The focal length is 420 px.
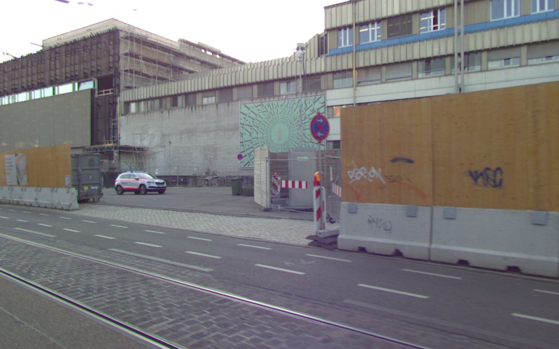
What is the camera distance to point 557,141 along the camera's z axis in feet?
21.7

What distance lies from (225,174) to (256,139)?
5027mm

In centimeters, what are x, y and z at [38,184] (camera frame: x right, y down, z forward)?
(-1255, 49, 2182)

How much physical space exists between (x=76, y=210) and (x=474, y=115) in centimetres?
1784

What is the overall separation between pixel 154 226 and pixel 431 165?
9.20 m

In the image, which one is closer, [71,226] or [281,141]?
[71,226]

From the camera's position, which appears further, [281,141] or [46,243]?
[281,141]

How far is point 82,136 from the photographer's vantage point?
181 ft

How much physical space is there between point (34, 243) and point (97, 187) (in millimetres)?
14518

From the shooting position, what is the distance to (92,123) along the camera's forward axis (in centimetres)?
5461

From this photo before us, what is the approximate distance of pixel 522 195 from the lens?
22.9 feet

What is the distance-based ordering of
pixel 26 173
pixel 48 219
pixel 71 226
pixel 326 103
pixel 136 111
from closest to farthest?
pixel 71 226, pixel 48 219, pixel 26 173, pixel 326 103, pixel 136 111

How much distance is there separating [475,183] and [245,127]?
3533 centimetres

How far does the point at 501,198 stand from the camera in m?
7.19

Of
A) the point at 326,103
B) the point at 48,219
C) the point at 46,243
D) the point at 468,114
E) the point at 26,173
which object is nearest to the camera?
the point at 468,114

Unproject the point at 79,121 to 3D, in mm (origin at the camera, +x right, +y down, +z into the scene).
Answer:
(-26416, -6810, 55377)

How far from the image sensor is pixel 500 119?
7.16 metres

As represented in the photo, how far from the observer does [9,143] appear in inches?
2554

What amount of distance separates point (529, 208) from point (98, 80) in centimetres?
6861

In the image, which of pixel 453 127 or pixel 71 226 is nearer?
pixel 453 127

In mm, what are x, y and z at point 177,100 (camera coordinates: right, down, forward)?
(-11487, -8092, 47018)

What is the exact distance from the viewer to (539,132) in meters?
6.79

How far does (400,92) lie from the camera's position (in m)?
34.0
